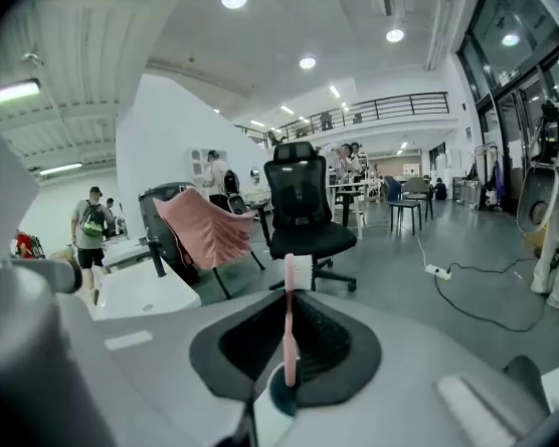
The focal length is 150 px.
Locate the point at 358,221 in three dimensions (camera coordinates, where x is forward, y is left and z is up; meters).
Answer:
(1.854, -1.037, 0.020)

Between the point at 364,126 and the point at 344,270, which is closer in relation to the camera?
the point at 344,270

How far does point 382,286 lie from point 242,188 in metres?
3.816

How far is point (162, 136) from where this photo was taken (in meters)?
2.257

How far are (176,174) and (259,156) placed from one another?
2774mm

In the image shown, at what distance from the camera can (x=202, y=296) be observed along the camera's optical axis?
119.3 centimetres

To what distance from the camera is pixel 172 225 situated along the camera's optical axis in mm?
993

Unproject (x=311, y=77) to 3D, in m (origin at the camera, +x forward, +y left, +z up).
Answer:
(4.395, -1.143, 5.661)

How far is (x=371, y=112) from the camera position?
386.5 cm

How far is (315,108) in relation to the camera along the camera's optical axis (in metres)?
5.792

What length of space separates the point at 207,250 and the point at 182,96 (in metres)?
3.619

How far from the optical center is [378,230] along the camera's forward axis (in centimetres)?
203.9

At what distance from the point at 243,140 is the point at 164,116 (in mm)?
2219

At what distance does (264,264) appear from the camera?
1649 millimetres

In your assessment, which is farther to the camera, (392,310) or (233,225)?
(233,225)

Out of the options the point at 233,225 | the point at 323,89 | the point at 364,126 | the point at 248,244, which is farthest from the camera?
the point at 323,89

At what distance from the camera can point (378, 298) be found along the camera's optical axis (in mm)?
880

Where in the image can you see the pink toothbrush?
(290,318)
